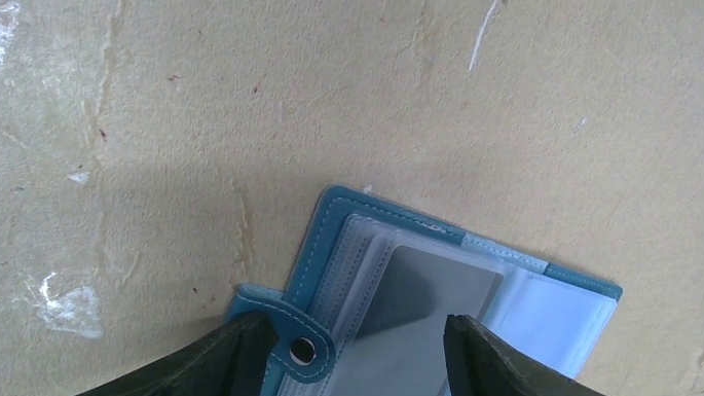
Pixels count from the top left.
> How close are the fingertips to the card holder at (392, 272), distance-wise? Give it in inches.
0.9in
